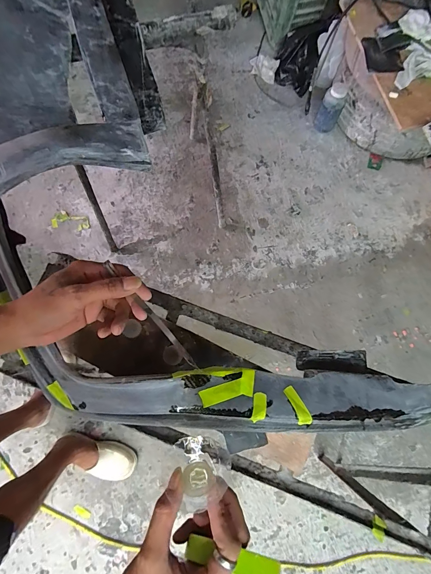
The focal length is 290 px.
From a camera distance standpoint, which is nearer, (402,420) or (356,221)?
(402,420)

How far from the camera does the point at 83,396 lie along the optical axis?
1.226 feet

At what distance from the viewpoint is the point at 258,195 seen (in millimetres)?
1272

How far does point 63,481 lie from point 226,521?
101.9 cm

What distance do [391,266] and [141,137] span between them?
115.8 centimetres

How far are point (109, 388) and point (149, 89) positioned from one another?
0.46 meters

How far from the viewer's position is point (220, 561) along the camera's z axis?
0.774 feet

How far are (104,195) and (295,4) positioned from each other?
1.18 m

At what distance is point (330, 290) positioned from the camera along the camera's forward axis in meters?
1.17

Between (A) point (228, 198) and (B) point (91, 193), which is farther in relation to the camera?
(A) point (228, 198)

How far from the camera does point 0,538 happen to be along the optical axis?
0.55 meters

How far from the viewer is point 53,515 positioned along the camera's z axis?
3.164ft

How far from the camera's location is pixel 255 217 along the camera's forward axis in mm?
1246

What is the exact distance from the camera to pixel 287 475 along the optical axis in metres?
0.49

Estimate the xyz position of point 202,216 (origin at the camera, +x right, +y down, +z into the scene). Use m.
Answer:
(-0.056, -0.303, 1.253)

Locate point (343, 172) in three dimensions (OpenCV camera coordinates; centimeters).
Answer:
(57.3, -51.3, 130.5)

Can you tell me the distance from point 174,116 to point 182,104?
130mm

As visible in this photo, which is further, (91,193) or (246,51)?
(246,51)

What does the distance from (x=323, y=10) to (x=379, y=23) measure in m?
0.48

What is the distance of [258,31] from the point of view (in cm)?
151.6

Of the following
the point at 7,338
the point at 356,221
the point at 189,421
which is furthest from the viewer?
the point at 356,221

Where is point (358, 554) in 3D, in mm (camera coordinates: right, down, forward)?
(461, 867, 943)

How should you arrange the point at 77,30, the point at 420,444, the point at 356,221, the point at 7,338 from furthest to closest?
the point at 356,221 → the point at 420,444 → the point at 77,30 → the point at 7,338
